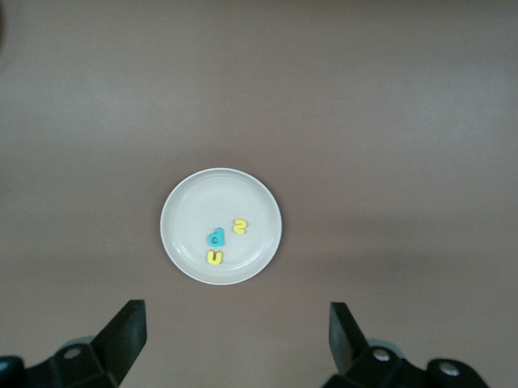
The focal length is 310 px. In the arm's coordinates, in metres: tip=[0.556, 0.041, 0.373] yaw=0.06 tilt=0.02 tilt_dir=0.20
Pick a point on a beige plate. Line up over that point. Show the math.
Beige plate: pixel (259, 195)
Where the gripper would land: (248, 206)
Gap right in the image ~ 0.018 m
Gap up in the image ~ 0.019 m
Image right, in the arm's axes = (cos(yaw), sin(yaw)) = (cos(0.06), sin(0.06)) = (0.998, 0.060)
Image up, in the arm's axes = (-sin(yaw), cos(yaw)) = (-0.060, 0.998)
Move = gap right * image right + gap up * image up = 0.018 * (0.998, 0.060) + 0.019 * (-0.060, 0.998) = (0.017, 0.020) m
Target = tip + move = (0.556, 0.041) + (0.017, 0.020) = (0.573, 0.061) m
Length of the move = sqrt(0.017**2 + 0.020**2) = 0.026 m
Lined up before the move (within 0.02 m)? 0.026 >= 0.02, so no
